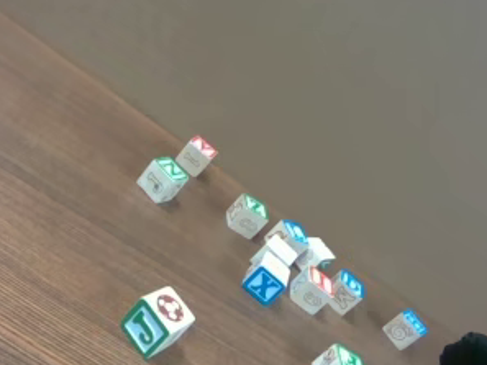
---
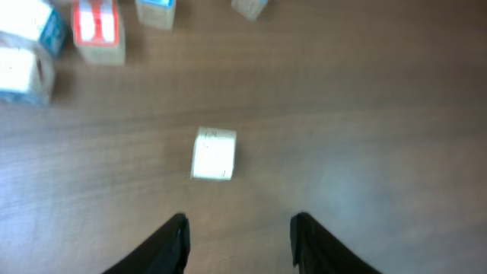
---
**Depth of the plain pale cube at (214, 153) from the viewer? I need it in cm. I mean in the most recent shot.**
19.2

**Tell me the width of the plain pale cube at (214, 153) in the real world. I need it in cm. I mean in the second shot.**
3.2

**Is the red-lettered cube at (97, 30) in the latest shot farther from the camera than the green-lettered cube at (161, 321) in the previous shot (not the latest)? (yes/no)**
No

